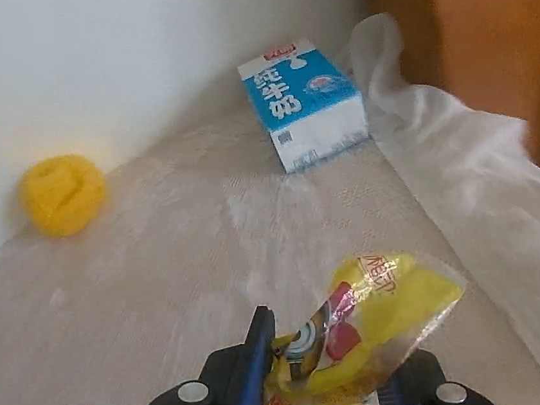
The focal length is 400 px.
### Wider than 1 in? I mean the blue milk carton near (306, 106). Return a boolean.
True

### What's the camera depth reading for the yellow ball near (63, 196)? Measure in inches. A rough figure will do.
10 in

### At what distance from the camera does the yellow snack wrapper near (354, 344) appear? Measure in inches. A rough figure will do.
4 in

